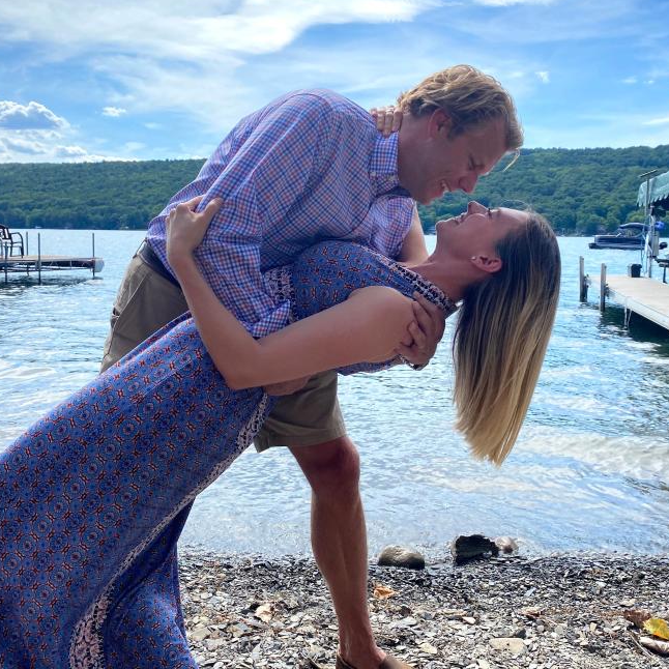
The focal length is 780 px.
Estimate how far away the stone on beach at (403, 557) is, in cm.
434.0
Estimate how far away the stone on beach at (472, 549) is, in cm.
450.4
